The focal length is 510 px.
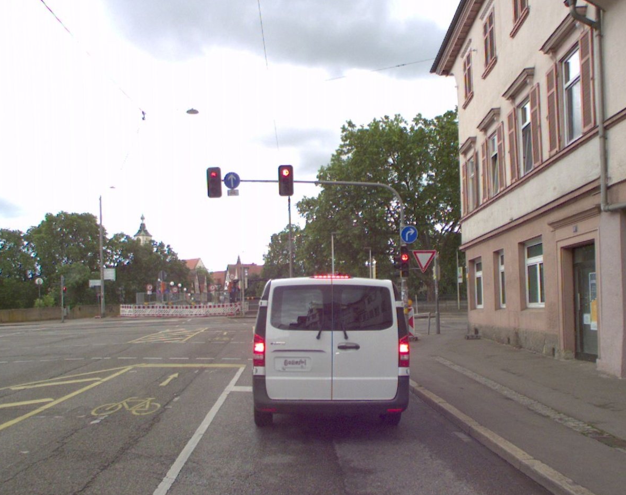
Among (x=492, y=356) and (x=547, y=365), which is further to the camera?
(x=492, y=356)

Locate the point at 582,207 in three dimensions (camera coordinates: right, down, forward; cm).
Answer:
(553, -75, 1091)

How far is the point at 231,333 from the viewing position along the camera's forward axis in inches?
869

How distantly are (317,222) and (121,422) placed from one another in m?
39.0

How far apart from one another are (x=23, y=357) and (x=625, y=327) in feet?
50.6

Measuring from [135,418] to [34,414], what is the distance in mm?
1579

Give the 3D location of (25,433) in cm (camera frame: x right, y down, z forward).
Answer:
(-353, 225, 593)

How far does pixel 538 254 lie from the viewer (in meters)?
13.7

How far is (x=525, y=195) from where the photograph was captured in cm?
1404

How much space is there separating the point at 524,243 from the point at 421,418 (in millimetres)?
10130

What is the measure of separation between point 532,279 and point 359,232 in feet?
92.3

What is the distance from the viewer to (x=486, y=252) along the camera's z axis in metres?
17.3

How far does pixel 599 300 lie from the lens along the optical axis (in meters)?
10.1

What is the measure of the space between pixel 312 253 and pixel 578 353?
1487 inches

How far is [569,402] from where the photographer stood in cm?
745

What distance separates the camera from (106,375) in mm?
10594

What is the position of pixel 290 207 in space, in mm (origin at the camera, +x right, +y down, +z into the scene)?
(-2178, -3342, 47020)

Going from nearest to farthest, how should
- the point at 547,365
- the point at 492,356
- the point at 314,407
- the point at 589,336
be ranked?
the point at 314,407
the point at 547,365
the point at 589,336
the point at 492,356

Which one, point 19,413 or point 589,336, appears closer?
point 19,413

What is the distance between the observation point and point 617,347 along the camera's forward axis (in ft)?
31.0

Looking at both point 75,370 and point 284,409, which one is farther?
point 75,370

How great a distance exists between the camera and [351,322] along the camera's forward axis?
5.72 metres

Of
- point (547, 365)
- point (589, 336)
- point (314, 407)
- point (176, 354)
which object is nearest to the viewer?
point (314, 407)
